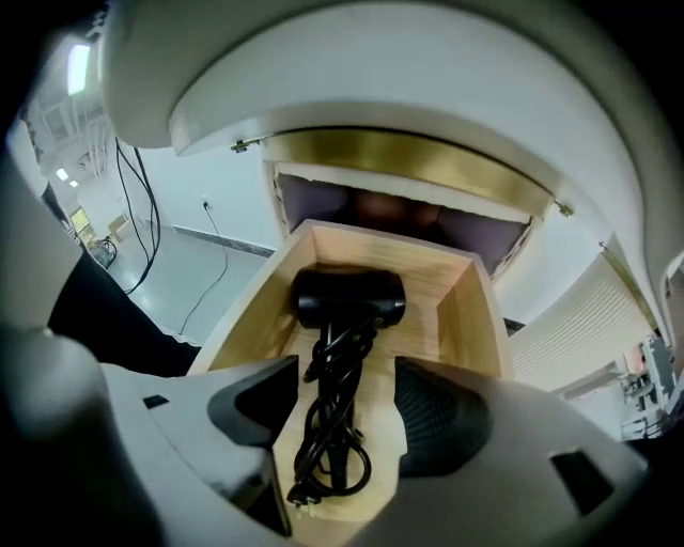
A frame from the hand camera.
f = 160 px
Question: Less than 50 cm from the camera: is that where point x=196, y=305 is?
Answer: No.

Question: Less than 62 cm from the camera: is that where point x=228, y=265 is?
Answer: No.

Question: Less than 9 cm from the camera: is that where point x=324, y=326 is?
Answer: No.

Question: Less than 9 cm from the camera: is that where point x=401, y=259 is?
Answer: No.

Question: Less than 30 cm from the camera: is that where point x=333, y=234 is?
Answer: Yes.

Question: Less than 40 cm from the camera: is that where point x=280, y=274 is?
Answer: Yes.

